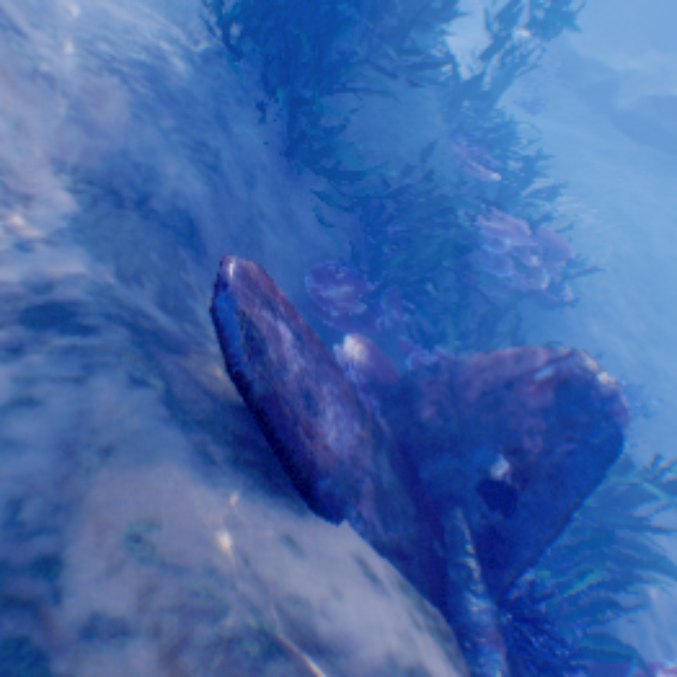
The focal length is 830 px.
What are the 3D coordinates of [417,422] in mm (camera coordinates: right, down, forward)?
(558, 574, 6583)

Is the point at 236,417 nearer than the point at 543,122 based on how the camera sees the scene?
Yes

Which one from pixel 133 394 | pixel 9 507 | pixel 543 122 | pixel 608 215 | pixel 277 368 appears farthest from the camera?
pixel 543 122

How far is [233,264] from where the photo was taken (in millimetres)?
4160

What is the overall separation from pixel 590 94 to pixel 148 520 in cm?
1619

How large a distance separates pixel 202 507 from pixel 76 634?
2.47 ft

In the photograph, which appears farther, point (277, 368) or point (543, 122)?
point (543, 122)

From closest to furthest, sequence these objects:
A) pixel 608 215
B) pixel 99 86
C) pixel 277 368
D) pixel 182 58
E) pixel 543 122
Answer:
pixel 277 368 < pixel 99 86 < pixel 182 58 < pixel 608 215 < pixel 543 122

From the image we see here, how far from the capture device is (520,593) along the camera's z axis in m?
6.41

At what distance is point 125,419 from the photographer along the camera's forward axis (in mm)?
3721

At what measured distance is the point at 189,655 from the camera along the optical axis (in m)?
3.04

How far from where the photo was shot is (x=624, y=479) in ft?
31.7

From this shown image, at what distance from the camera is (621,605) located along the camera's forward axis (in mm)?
8921

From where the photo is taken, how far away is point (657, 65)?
16.4 m

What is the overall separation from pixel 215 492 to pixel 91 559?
2.26ft

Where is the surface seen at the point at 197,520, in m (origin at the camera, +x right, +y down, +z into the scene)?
(-0.58, 0.70, 3.47)

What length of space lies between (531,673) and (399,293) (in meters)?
3.94

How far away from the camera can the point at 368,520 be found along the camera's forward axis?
4707mm

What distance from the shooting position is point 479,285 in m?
10.7

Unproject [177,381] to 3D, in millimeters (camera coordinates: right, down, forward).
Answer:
(-825, 192, 4205)

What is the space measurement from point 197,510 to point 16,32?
389cm

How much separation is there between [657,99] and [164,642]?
1552 centimetres

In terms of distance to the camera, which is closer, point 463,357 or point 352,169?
point 463,357
